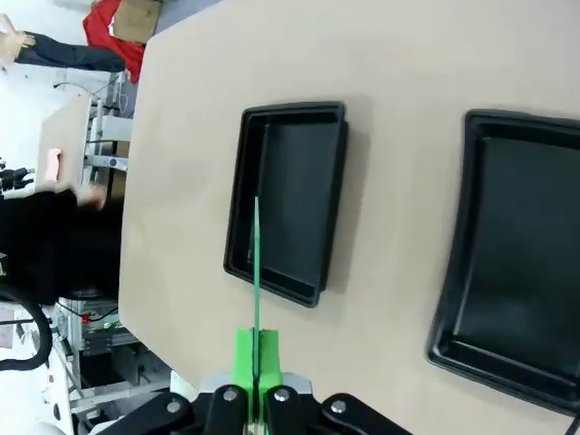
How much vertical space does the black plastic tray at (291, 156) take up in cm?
3 cm

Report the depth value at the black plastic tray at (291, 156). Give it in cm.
38 cm

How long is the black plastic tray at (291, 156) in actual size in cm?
19 cm

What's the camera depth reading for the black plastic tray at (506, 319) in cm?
23 cm

